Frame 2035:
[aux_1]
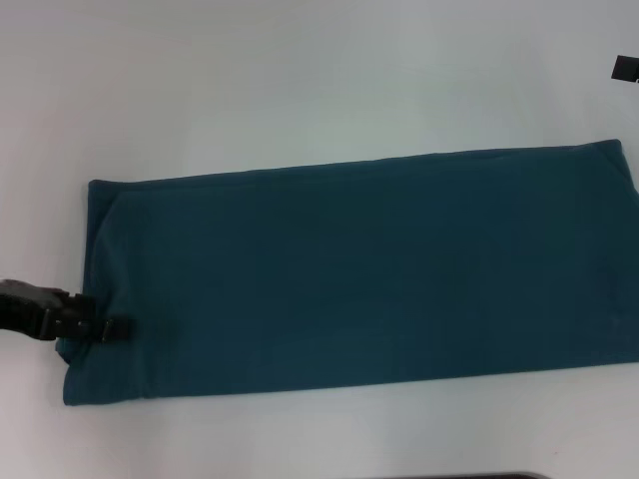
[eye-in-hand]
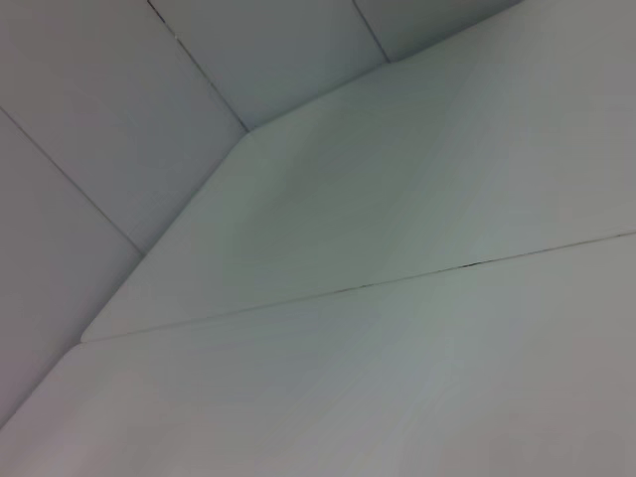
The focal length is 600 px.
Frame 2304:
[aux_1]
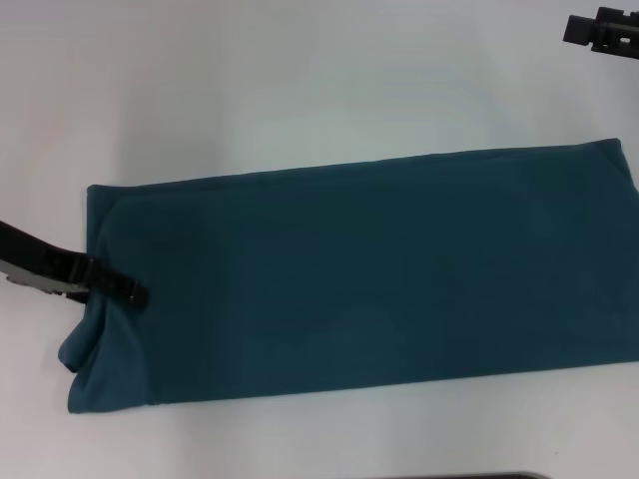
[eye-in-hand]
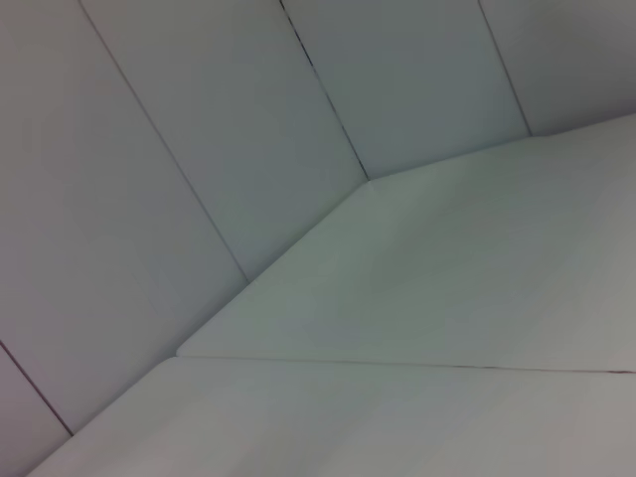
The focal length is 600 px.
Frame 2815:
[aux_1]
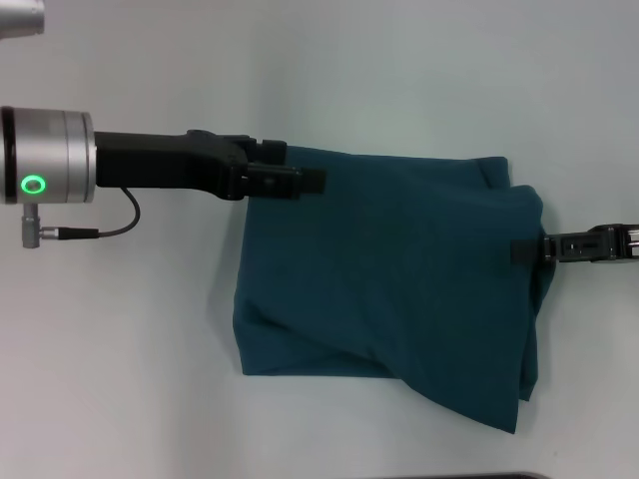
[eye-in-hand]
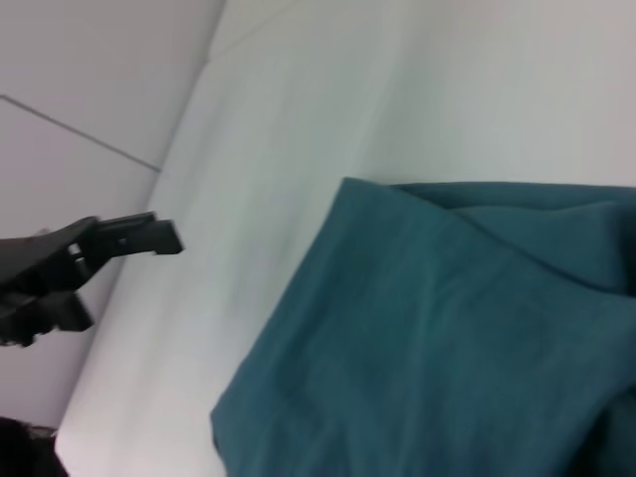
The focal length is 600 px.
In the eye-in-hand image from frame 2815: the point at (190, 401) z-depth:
20 inches
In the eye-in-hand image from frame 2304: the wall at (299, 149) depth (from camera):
47 inches
